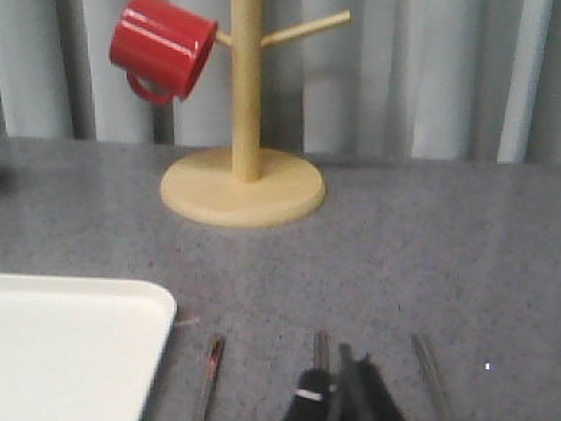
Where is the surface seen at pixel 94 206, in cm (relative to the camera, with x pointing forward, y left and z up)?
(61.2, 15.7, 0.3)

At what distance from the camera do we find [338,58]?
689mm

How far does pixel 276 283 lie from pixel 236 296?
1.30 inches

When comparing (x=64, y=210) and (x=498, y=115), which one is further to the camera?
(x=498, y=115)

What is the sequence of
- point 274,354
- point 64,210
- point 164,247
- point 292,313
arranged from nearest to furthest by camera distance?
point 274,354 < point 292,313 < point 164,247 < point 64,210

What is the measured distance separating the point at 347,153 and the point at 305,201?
145 millimetres

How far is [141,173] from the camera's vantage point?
0.671m

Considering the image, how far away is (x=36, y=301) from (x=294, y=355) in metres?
0.179

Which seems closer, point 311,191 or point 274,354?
point 274,354

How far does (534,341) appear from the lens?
1.524 ft

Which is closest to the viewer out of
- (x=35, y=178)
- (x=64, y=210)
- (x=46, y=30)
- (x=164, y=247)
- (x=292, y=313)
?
(x=292, y=313)

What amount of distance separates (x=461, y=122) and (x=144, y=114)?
0.326m

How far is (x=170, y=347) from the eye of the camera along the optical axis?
45.2 centimetres

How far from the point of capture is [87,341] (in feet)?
1.487

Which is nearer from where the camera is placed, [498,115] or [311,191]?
[311,191]

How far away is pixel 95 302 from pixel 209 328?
0.081 m

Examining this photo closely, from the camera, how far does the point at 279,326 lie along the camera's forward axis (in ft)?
1.547

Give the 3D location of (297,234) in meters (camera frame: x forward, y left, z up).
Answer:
(0.579, -0.014, -0.020)

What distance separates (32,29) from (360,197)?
0.356 metres

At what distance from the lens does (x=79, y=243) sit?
1.830 ft

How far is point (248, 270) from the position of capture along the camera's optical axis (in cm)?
53.0

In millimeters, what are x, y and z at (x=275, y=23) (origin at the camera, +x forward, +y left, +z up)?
(698, 4, 182)

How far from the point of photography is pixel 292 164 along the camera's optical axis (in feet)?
2.200
